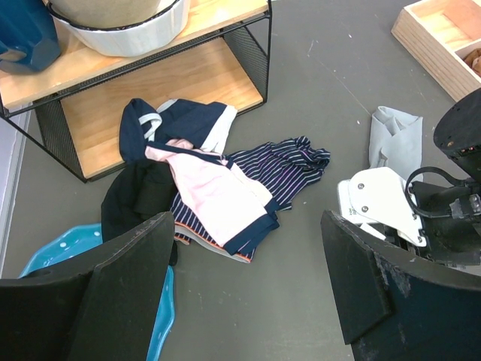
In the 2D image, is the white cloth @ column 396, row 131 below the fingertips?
No.

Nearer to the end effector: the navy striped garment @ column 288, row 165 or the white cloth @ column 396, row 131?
The navy striped garment.

